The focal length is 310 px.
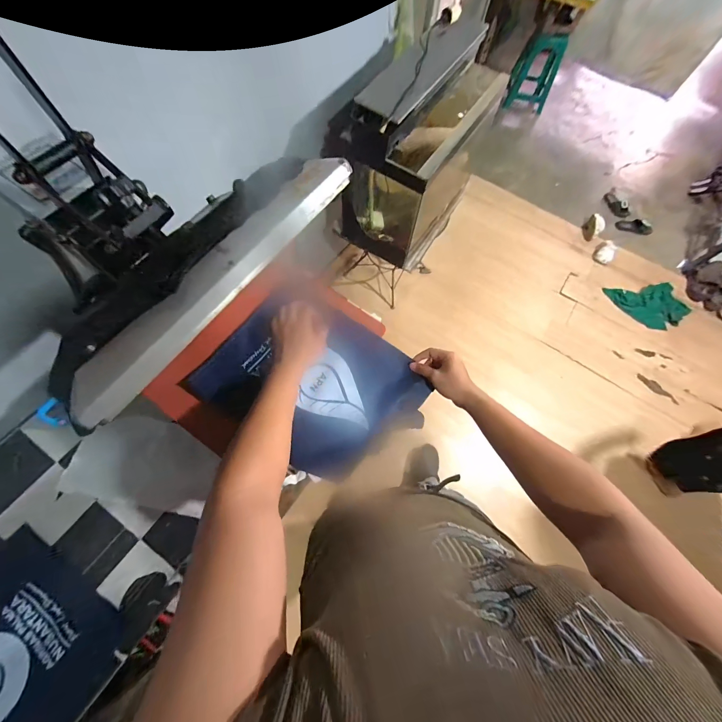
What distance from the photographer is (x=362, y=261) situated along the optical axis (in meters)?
1.81

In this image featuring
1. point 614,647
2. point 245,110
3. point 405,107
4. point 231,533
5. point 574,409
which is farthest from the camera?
point 574,409

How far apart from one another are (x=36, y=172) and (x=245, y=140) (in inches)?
33.24

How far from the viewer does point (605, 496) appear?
378mm

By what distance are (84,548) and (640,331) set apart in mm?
2694

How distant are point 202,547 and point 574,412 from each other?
203.0cm

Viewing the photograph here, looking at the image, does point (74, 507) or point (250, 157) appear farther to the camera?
point (250, 157)

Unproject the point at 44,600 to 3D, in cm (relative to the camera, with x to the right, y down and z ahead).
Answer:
(-57.4, 43.4, 55.6)

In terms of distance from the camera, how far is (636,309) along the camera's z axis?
1.96 m

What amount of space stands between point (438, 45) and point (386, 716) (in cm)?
147.0

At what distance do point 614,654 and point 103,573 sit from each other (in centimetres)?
79.4

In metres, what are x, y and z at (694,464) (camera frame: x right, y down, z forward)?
(1.463, 0.451, 1.345)

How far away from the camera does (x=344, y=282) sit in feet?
5.99

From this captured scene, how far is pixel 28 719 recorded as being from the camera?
0.49 metres

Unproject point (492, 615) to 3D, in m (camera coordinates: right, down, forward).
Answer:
(0.091, 0.176, 0.213)

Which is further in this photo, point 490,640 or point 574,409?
point 574,409

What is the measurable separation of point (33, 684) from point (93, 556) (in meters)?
0.18

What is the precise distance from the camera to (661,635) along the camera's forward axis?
0.20 m

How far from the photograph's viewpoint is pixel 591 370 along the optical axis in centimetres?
180.4

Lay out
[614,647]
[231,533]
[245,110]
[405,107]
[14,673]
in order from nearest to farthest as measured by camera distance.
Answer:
[614,647], [231,533], [14,673], [405,107], [245,110]

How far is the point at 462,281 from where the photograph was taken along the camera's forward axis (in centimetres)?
190.4

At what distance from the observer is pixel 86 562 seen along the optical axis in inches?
23.20

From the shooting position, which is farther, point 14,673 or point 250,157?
point 250,157
